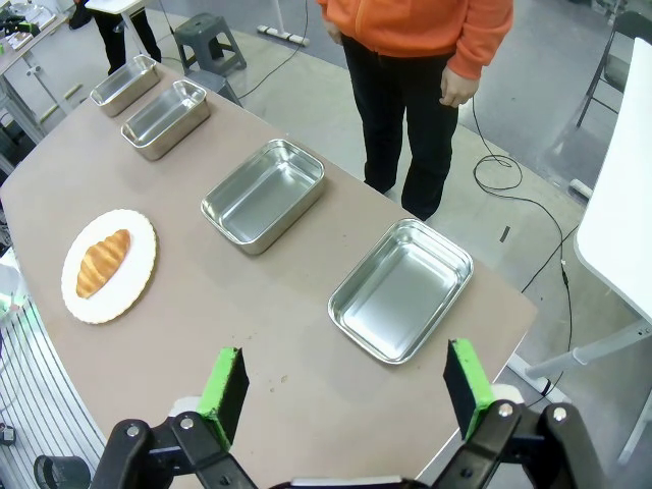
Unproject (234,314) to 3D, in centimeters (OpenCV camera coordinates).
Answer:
(-13.5, 9.2, 52.8)

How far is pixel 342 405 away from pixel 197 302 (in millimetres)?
269

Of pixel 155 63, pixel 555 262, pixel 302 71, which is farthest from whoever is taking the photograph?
pixel 302 71

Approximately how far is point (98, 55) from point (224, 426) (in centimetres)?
366.4

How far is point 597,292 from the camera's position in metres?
1.29

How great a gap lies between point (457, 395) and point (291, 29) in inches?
111.32

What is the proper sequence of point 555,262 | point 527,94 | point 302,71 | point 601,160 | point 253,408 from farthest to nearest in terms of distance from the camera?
1. point 302,71
2. point 527,94
3. point 601,160
4. point 555,262
5. point 253,408

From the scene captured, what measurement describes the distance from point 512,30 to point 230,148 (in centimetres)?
265.1

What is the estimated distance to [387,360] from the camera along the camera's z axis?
441 mm

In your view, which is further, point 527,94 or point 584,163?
point 527,94

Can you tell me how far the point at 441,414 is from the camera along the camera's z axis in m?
0.43

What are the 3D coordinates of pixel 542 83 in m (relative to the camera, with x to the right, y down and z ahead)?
(1.376, -1.077, 1.892)

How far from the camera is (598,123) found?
1714mm

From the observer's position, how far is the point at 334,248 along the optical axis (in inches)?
21.92

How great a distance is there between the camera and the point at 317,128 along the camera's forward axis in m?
1.88

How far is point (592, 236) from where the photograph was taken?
0.52 metres

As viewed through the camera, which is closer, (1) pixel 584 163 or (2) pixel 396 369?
(2) pixel 396 369

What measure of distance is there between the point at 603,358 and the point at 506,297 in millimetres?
1166

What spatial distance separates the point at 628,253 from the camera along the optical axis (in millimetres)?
493

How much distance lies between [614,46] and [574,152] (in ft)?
5.37

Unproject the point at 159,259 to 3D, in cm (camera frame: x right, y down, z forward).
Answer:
(-28.5, 1.2, 58.6)

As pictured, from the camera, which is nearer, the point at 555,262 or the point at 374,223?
the point at 374,223

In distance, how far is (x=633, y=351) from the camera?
1.15 metres
